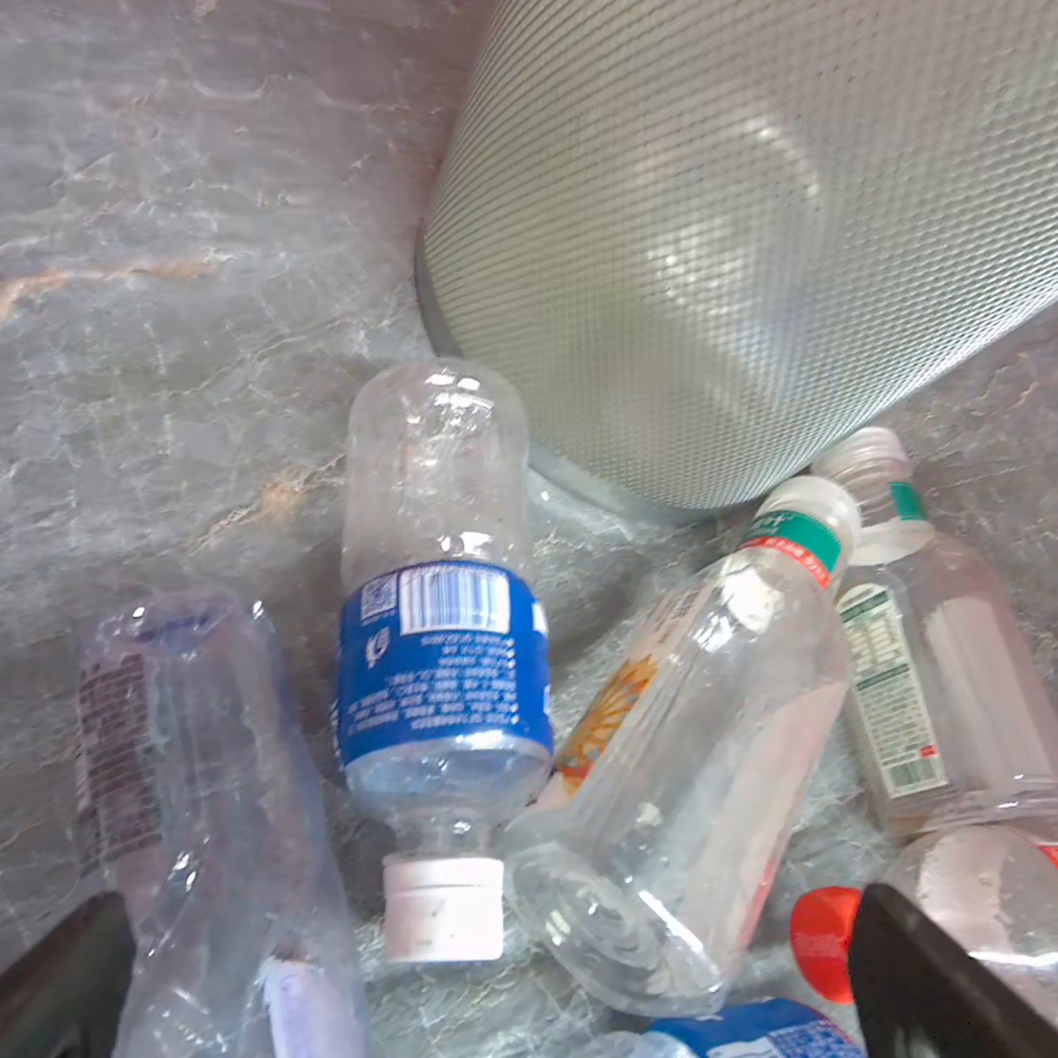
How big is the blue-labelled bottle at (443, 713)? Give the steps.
True size: about 15.9 cm
Edges: (426, 362), (456, 960)
Size in the image = sqrt((456 - 426)^2 + (960 - 362)^2) = 599 px
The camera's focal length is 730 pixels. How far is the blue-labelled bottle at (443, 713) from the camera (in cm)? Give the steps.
Depth = focal length * true size / size in the image = 730 * 15.9 / 599 = 19.4 cm
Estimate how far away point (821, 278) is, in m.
0.216
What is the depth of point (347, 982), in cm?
17.5
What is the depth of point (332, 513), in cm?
26.5
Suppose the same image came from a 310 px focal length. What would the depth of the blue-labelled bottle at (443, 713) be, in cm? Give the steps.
Depth = focal length * true size / size in the image = 310 * 15.9 / 599 = 8.2 cm
